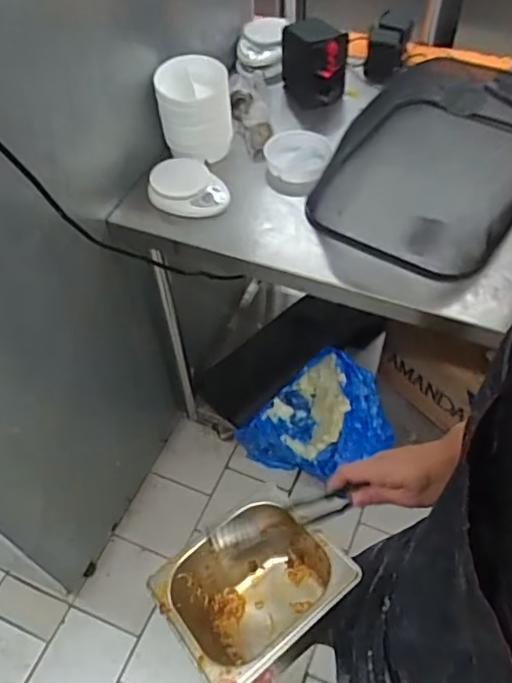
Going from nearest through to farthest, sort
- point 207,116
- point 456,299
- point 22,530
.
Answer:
point 456,299 → point 207,116 → point 22,530

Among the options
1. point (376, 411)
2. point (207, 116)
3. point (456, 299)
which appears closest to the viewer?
point (456, 299)

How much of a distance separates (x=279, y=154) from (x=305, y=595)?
770mm

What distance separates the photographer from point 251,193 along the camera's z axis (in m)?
1.041

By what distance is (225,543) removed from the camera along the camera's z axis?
57.0 centimetres

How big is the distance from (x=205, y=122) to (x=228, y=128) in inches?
2.02

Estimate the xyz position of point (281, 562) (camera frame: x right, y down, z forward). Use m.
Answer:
(0.031, 0.260, 0.657)

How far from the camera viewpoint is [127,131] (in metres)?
1.065

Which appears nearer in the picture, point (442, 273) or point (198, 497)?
point (442, 273)

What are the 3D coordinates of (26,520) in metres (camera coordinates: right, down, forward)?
(-0.499, 0.389, 1.224)

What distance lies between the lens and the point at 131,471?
59.35 inches

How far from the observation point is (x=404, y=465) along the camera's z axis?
58.7 cm

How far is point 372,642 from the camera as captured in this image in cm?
52.9

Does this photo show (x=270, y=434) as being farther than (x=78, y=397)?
Yes

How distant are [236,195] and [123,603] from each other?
1015 mm

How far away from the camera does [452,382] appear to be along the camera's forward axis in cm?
135.2

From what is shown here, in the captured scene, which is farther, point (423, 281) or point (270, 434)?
point (270, 434)

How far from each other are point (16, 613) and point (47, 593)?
0.085 m

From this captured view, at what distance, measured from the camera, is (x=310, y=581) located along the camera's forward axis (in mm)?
635

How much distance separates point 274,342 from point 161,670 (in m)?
0.867

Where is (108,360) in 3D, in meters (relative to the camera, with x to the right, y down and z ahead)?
(-0.320, 0.042, 1.248)

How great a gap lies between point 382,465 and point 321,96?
2.738 ft

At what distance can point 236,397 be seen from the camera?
4.936 ft
